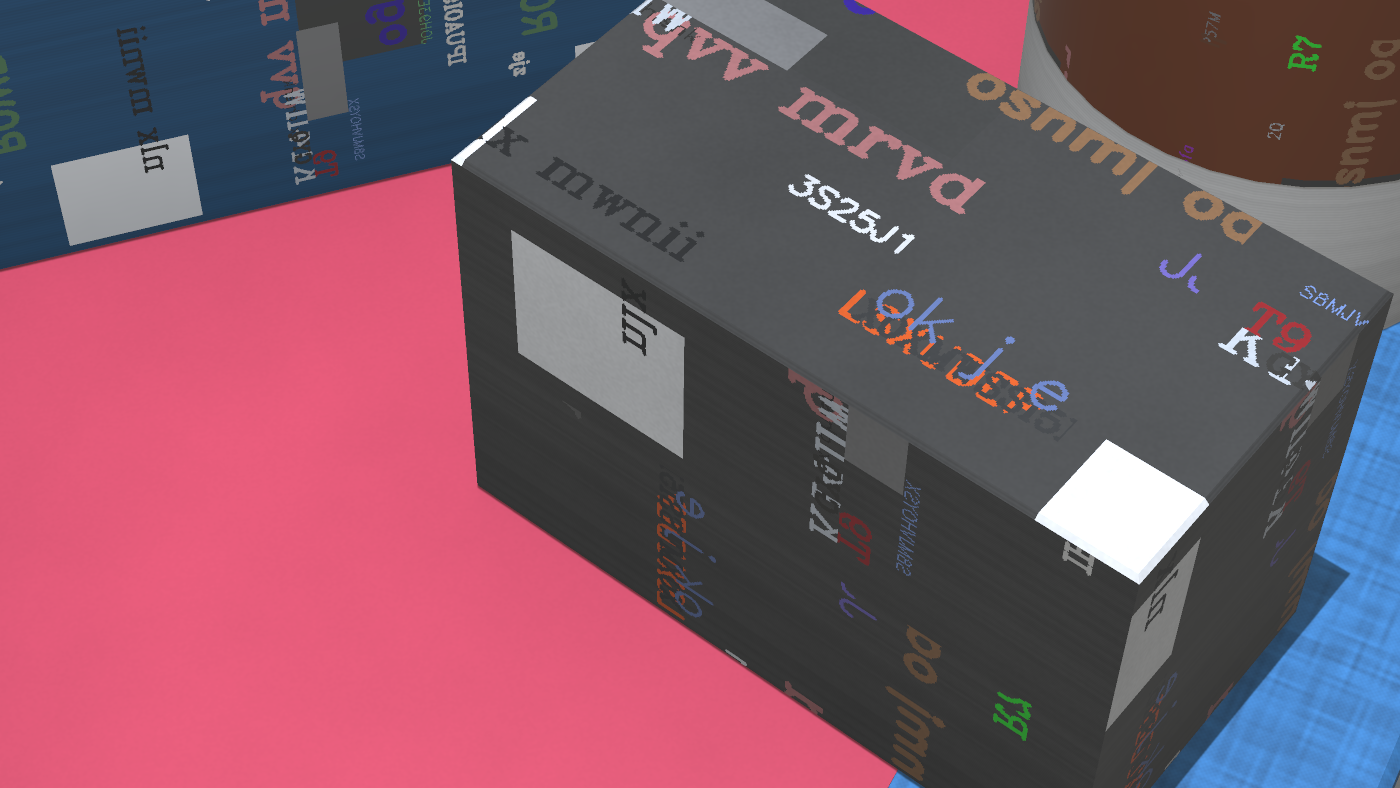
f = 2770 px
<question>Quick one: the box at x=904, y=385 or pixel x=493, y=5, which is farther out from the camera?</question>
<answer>Pixel x=493, y=5.</answer>
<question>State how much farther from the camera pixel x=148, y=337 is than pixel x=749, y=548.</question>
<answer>Approx. 6.7 centimetres.</answer>
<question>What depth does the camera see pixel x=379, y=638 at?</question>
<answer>Approx. 44.1 centimetres.</answer>
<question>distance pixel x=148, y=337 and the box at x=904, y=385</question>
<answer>Approx. 16.4 centimetres.</answer>
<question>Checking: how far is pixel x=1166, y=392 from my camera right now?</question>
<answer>Approx. 37.3 centimetres.</answer>
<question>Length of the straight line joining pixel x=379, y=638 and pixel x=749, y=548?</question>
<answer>Approx. 6.7 centimetres.</answer>
